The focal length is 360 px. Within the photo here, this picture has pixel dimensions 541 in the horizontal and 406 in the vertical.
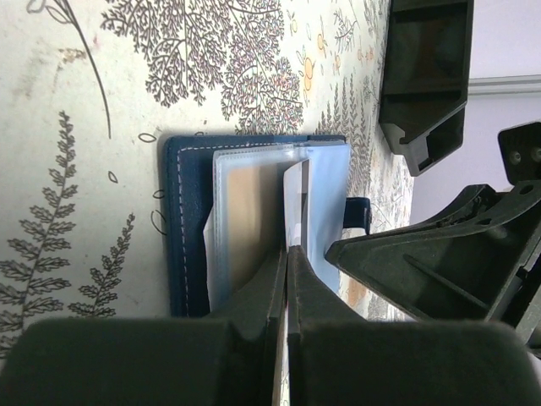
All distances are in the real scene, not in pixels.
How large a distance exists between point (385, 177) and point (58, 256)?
37.8cm

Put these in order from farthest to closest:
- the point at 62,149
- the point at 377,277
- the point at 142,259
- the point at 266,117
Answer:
the point at 377,277 → the point at 266,117 → the point at 142,259 → the point at 62,149

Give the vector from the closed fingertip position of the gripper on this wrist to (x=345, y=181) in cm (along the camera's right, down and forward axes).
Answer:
(3.7, -3.3, 6.7)

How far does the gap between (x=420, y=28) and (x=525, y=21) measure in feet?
1.19

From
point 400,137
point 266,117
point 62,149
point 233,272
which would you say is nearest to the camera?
point 62,149

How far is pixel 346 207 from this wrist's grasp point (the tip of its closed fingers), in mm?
92

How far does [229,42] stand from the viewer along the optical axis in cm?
12.5

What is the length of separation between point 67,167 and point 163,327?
0.06m

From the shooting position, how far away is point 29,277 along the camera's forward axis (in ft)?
0.24

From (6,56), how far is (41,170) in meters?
0.02

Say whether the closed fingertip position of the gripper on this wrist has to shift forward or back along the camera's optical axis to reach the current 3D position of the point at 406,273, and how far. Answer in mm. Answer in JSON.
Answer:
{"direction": "forward", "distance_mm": 42}

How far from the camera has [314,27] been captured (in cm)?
19.1

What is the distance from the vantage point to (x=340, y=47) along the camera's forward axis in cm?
23.4

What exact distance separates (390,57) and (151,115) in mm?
332

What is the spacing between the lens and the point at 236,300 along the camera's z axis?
88 mm

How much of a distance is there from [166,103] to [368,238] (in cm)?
13.5

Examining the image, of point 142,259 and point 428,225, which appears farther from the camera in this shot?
point 428,225

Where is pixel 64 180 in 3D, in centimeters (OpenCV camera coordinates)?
(-4.3, -0.5, 7.8)

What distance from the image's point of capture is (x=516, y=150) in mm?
236

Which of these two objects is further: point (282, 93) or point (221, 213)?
point (282, 93)

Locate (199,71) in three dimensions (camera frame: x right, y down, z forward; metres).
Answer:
(-0.022, -0.040, 0.112)

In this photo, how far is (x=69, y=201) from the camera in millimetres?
79

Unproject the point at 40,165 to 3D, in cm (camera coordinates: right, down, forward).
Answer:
(-4.5, -0.7, 7.3)

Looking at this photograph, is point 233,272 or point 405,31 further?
point 405,31

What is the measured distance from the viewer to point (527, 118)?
2.266 feet

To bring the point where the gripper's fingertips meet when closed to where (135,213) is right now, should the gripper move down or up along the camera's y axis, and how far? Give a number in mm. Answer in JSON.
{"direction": "up", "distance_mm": 18}

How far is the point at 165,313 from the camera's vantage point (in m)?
0.11
